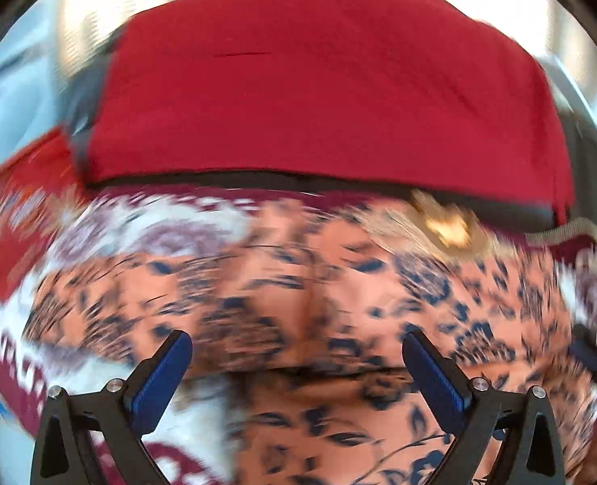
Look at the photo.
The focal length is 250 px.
Between pixel [175, 273] and pixel [137, 376], the lens is nearest to pixel [137, 376].
As far as I can tell, the garment at [378, 290] is 242 millimetres from the camera.
The photo places pixel [188, 235] at a depth of 322 millimetres.
From the camera's viewpoint, the closer of pixel [182, 132] and pixel [297, 285] is pixel [297, 285].
In camera coordinates, pixel [214, 299] has a depth of 240 millimetres.
The range from the camera to pixel [245, 415] is 180 millimetres.
